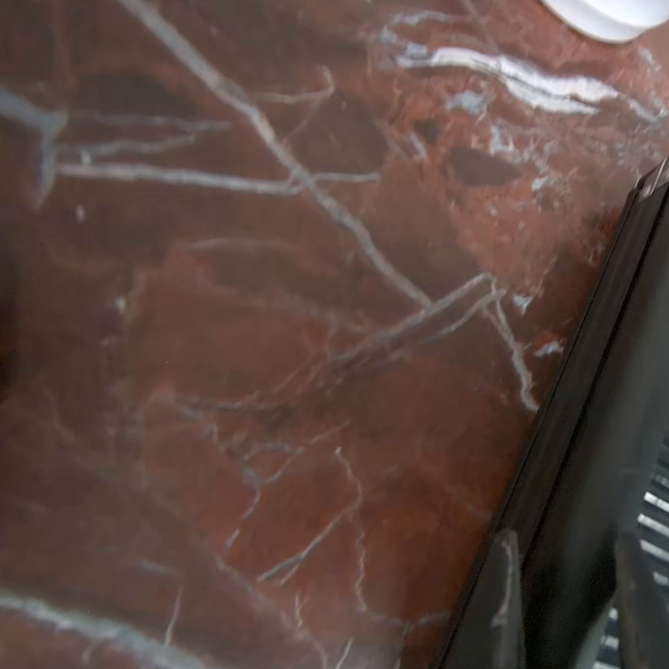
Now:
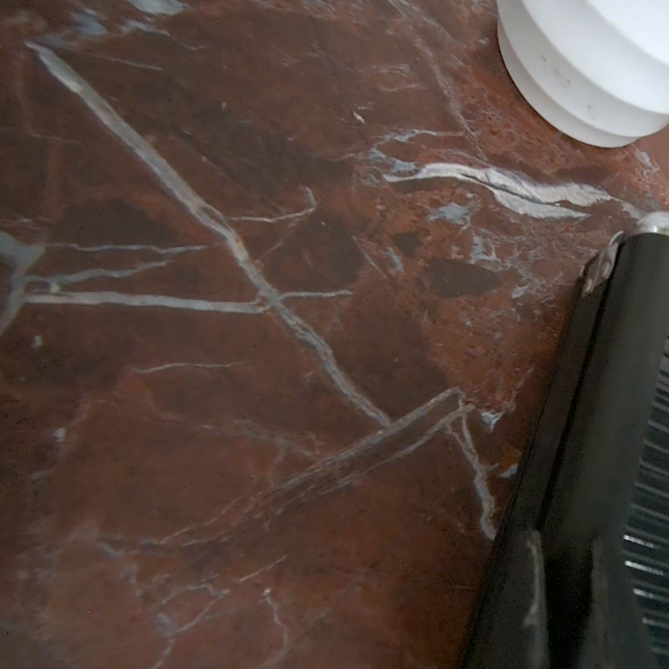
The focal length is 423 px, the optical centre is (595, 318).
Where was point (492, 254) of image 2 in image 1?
[510, 145]
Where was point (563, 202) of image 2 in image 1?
[573, 95]
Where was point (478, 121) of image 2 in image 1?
[484, 5]
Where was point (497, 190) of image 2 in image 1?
[510, 80]
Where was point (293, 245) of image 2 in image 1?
[318, 126]
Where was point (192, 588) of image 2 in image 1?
[269, 446]
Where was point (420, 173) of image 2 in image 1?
[433, 58]
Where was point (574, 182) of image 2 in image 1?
[582, 75]
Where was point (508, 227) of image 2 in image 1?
[523, 119]
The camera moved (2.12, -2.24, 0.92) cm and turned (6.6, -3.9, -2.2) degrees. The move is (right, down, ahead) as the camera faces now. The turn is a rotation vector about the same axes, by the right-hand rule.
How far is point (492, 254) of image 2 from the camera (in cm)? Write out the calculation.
Same point in image 1: (510, 145)
Lens distortion: small, but non-square pixels can throw off triangulation
Estimated depth ≈ 17.2 cm
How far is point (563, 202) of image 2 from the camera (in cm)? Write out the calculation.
Same point in image 1: (573, 95)
Lens distortion: small, but non-square pixels can throw off triangulation
Estimated depth ≈ 19.4 cm
